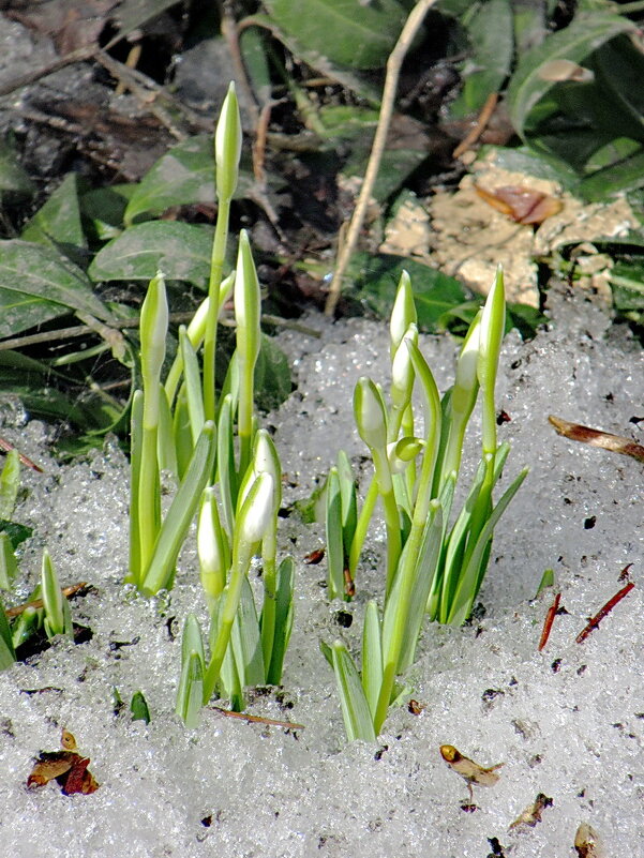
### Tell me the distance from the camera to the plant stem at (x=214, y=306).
Approximately 0.320 metres.

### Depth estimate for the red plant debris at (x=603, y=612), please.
Approximately 0.324 metres.

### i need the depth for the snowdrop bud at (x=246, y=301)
About 0.301 metres.

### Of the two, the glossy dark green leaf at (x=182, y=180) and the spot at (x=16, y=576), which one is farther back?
The glossy dark green leaf at (x=182, y=180) lies farther out.

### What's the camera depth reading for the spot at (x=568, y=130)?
Approximately 0.518 metres.

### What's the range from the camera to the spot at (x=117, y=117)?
Depth: 0.497 metres.

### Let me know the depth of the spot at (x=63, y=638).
The depth is 0.320 metres.

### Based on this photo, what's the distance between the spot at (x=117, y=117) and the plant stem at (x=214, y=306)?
Roughly 0.203 metres.

